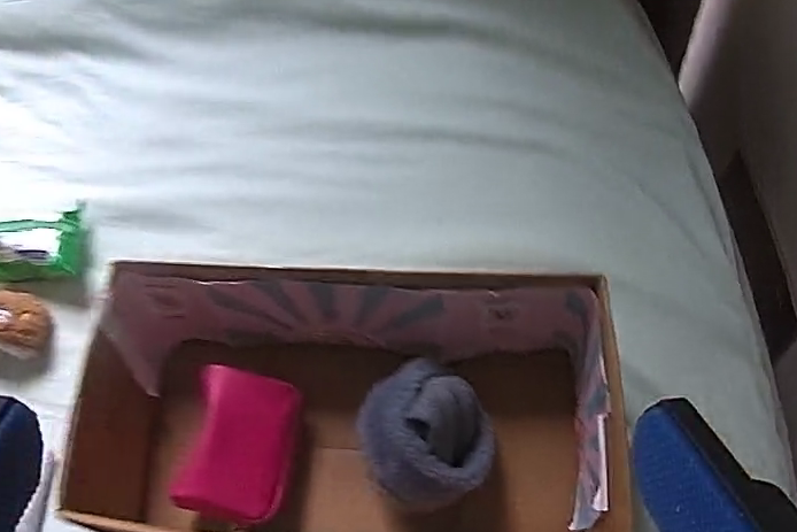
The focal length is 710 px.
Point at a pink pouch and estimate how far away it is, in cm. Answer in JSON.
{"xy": [235, 440], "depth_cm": 39.6}
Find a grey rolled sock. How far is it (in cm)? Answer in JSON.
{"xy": [428, 446], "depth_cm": 36.0}
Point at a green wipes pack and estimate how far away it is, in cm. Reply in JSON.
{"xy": [29, 245], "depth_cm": 50.9}
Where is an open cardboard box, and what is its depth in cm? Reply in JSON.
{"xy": [606, 339], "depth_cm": 35.9}
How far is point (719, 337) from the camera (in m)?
0.438
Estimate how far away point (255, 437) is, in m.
0.400
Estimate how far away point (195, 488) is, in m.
0.378
